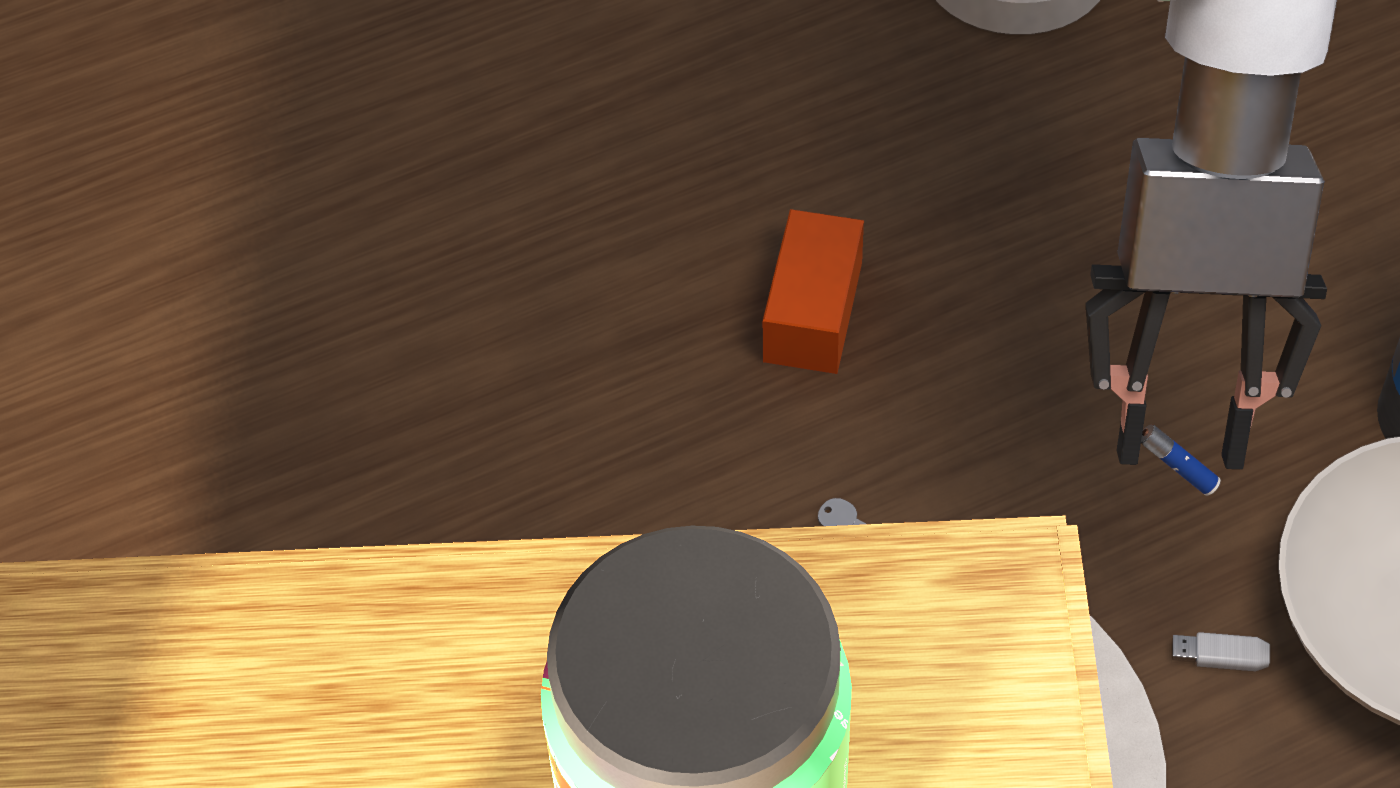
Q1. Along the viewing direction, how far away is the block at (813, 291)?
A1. The camera is 1.36 meters from the block at (813, 291).

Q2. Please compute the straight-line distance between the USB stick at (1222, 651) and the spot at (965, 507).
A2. roughly 0.15 meters

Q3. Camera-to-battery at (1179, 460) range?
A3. It's roughly 1.17 meters from the lens.

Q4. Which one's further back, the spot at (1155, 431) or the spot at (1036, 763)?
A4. the spot at (1155, 431)

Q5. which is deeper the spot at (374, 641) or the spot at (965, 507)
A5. The spot at (965, 507) is further.

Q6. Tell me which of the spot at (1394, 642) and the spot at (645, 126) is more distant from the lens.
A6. It would be the spot at (645, 126).

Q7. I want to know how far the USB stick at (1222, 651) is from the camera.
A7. Its depth is about 1.27 meters.

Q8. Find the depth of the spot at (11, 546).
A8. The camera is 1.33 meters from the spot at (11, 546).

